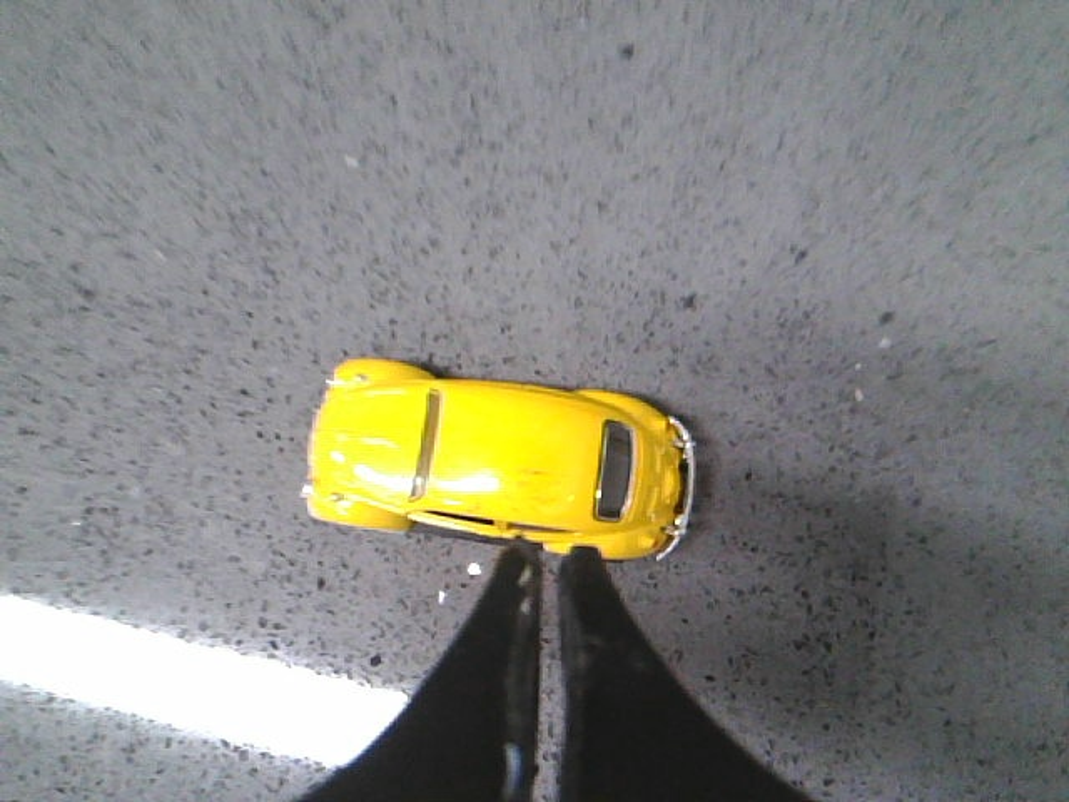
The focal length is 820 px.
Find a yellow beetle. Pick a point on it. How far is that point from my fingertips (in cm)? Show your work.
Where the fingertips would meet: at (545, 605), depth ≈ 11.7 cm
Yellow beetle: at (558, 468), depth ≈ 21.2 cm
Forward = object depth − fingertip depth = 21.2 − 11.7 = 9.5 cm
Right of the fingertips ≈ 0.4 cm
Down from the fingertips ≈ -1.0 cm
Total distance = √(forward² + right² + down²) = √(9.5² + 0.4² + (-1.0)²) = 9.6 cm
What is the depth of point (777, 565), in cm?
23.9
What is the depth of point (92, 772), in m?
0.230
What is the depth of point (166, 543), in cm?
24.4
